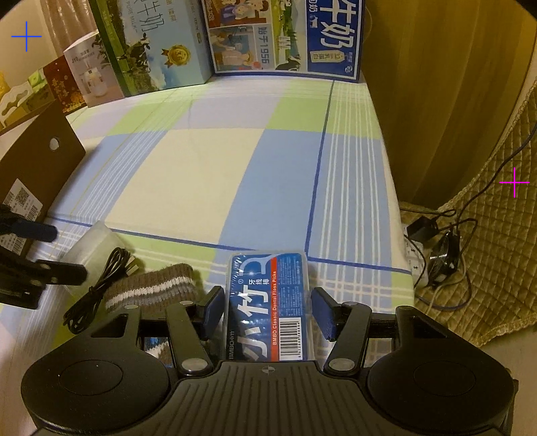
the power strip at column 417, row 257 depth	50.0 centimetres
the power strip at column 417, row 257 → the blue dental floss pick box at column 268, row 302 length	49.7 centimetres
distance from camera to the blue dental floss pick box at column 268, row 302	13.9 centimetres
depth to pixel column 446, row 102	43.7 centimetres
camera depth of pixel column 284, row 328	13.0 centimetres
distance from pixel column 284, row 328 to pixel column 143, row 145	32.2 centimetres
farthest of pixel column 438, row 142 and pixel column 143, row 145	pixel column 438, row 142
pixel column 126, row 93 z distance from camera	43.1 centimetres
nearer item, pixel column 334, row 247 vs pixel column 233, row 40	pixel column 334, row 247
